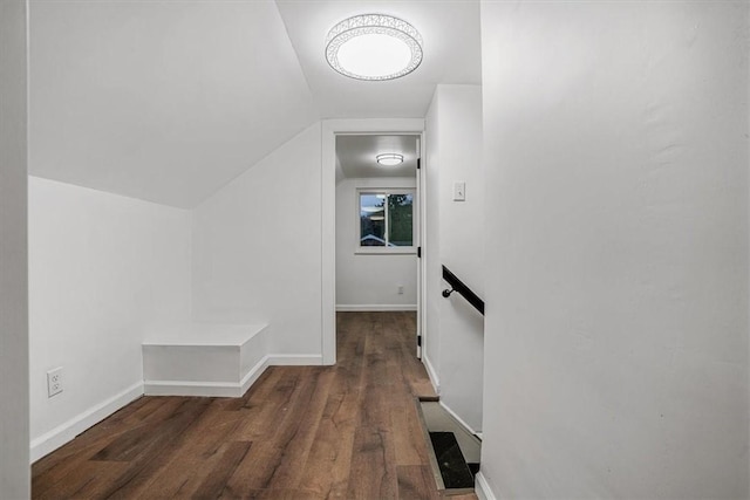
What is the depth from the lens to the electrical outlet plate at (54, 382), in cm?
168.2
